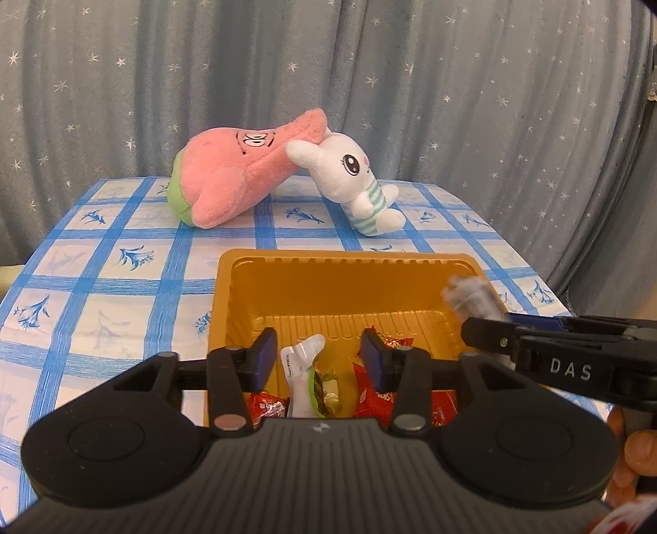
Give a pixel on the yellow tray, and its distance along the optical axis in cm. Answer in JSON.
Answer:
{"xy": [348, 263], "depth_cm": 29.1}

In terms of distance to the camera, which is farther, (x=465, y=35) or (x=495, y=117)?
(x=495, y=117)

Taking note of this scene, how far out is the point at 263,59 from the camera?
514 millimetres

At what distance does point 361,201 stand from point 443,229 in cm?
20.1

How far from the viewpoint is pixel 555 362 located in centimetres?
10.9

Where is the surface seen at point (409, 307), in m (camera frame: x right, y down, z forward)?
(0.099, 0.053, 0.331)

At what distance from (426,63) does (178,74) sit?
53.3cm

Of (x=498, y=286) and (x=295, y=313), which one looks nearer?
(x=295, y=313)

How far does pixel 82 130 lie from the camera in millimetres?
466

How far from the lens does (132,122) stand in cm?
48.5

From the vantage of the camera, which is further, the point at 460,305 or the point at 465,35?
the point at 465,35

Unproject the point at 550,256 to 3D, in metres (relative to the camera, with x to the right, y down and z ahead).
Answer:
(0.900, -0.013, 0.952)

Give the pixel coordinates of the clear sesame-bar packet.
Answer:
(472, 298)

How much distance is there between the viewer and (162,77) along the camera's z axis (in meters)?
0.461

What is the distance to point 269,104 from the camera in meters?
0.533

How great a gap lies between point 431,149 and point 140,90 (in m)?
0.679

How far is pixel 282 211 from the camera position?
48.4 cm

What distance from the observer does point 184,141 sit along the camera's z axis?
563 mm

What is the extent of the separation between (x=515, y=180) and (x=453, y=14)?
592mm
